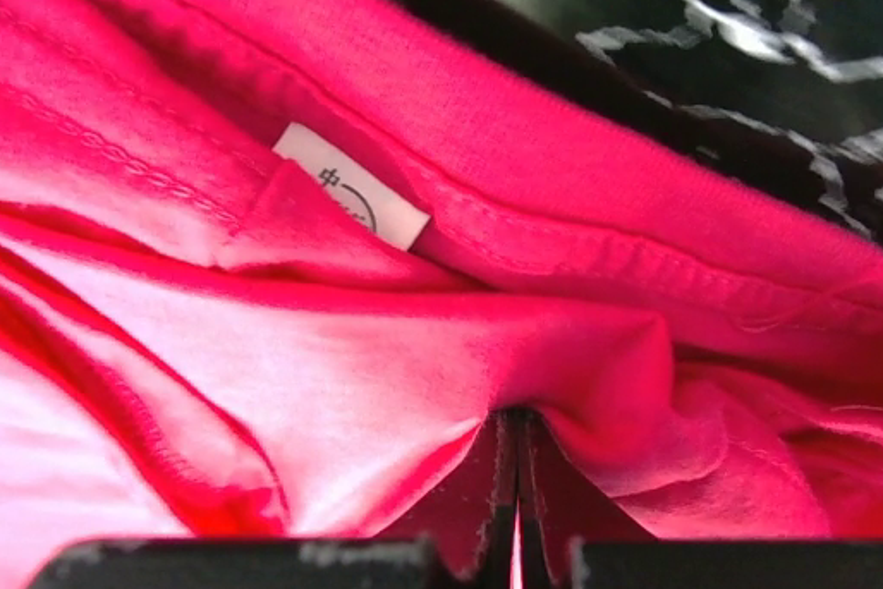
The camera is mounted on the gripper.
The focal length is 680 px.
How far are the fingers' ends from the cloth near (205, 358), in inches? ~2.5 inches
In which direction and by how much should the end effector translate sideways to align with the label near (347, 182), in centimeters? Left by 2.5 centimeters
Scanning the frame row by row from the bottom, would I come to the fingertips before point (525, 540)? No
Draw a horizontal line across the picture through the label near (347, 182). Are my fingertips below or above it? Below
